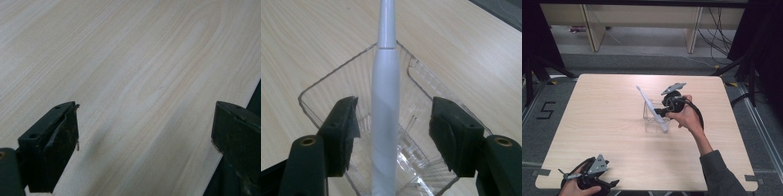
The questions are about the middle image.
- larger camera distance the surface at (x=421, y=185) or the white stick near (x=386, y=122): The surface at (x=421, y=185)
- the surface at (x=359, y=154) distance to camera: 0.211 meters
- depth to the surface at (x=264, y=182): 0.059 meters
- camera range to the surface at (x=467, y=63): 0.293 meters
